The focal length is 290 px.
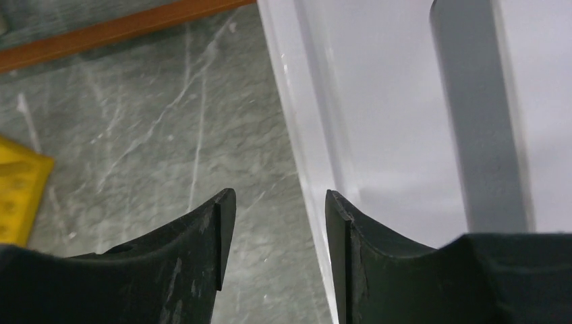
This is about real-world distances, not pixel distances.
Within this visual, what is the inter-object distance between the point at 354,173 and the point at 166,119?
24.4cm

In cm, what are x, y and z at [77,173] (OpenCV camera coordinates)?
(-25.5, 1.5, 34.6)

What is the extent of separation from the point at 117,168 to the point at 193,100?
12.4 cm

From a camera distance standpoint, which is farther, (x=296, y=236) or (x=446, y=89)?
(x=296, y=236)

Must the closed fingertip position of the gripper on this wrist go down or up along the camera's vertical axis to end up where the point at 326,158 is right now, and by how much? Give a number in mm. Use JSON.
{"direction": "up", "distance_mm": 20}

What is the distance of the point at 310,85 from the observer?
169mm

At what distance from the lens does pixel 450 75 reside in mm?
167

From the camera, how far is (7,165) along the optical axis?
1.067ft

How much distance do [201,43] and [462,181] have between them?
0.285 m

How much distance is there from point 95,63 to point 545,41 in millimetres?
401

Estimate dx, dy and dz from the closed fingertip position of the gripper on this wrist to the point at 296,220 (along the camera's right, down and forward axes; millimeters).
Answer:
(12, 51, 193)

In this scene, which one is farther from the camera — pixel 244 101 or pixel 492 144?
pixel 244 101

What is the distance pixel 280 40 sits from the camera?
0.169 metres

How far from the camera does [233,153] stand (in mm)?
335

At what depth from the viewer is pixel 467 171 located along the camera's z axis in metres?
0.174

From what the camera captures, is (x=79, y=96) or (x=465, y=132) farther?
(x=79, y=96)

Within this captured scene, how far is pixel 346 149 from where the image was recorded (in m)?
0.176

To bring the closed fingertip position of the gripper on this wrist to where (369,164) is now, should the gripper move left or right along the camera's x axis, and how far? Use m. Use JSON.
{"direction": "right", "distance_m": 0.053}

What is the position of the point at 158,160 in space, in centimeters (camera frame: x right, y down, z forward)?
(-15.5, 0.0, 33.9)

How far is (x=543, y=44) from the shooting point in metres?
0.161

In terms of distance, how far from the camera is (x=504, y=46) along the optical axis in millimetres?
163

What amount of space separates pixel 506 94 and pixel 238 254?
0.303 meters

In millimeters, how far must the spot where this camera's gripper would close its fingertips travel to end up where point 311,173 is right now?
40

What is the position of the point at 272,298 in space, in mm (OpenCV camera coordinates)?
(-23, 168, 357)

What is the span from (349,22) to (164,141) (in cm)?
25.3
